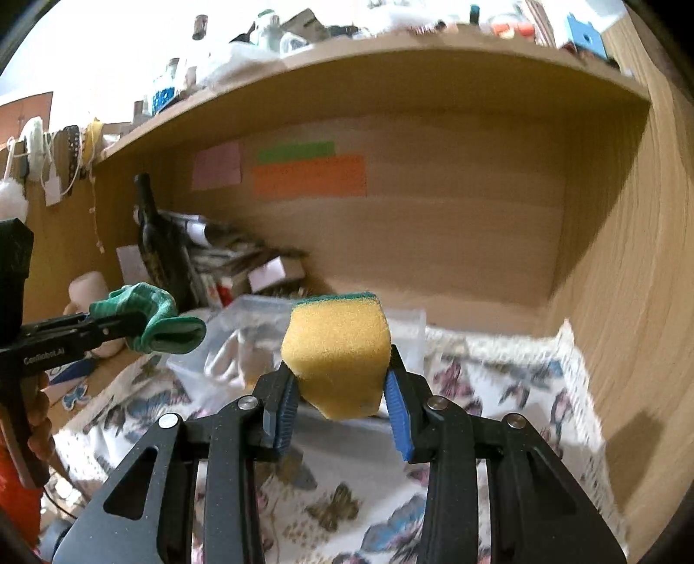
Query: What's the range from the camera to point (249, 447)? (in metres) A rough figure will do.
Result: 0.06
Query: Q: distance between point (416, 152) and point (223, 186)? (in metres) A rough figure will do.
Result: 0.37
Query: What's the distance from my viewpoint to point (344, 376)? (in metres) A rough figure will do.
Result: 0.10
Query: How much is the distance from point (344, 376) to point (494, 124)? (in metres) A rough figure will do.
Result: 0.39
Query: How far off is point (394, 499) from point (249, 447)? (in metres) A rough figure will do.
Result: 0.19
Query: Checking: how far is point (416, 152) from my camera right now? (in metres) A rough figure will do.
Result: 0.34
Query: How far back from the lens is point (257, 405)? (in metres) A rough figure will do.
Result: 0.08
